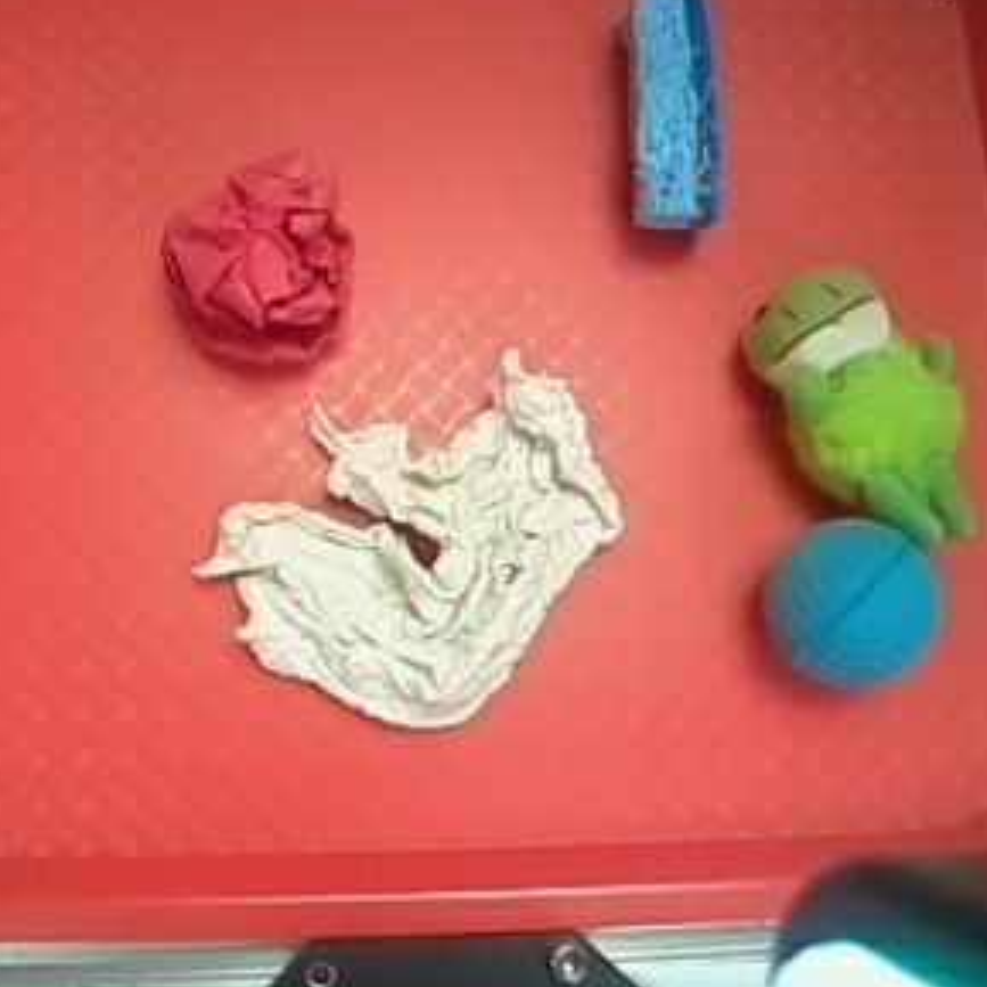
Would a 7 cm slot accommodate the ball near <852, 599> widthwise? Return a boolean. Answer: True
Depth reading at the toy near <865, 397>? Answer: 27.0 cm
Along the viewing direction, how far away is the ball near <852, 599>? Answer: 26.0 cm
